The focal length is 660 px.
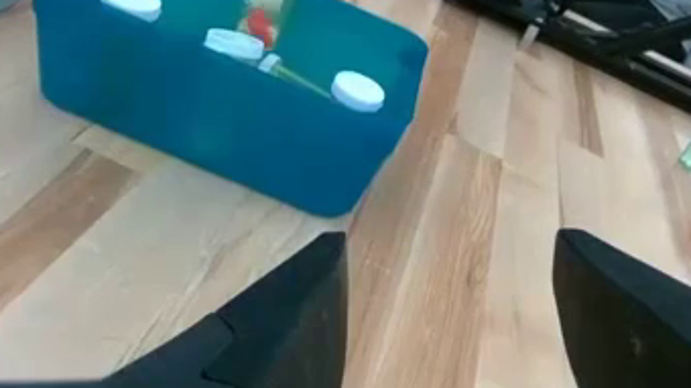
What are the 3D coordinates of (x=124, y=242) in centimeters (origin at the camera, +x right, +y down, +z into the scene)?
(-9.3, 2.0, 29.1)

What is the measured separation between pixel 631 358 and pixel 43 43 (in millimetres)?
310

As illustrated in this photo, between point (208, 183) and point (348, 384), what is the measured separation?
0.412 ft

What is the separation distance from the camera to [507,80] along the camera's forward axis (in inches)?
22.96

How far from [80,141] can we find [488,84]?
0.35 m

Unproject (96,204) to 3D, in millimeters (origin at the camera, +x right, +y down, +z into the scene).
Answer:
(-109, 4, 301)

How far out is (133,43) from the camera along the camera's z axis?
30.3 centimetres

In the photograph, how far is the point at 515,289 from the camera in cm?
35.8

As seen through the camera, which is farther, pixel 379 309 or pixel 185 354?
pixel 379 309

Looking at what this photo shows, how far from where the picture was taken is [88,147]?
1.070 ft

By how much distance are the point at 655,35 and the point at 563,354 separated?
472 millimetres

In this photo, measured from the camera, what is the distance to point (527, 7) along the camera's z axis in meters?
0.70

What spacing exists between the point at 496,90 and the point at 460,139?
0.375 feet

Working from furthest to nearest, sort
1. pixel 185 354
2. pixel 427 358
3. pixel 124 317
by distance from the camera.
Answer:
pixel 427 358
pixel 124 317
pixel 185 354

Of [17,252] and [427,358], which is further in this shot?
[427,358]

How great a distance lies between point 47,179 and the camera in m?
0.30

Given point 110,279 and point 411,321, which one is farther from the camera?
point 411,321

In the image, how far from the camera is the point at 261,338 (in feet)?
0.23

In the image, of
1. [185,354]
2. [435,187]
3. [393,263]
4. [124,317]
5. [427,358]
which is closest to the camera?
[185,354]

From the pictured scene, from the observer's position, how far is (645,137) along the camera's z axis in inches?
23.55

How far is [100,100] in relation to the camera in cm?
33.0

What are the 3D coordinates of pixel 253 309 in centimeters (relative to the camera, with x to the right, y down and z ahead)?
(-1.0, 1.3, 7.9)

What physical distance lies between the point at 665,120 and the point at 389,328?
48.6 centimetres
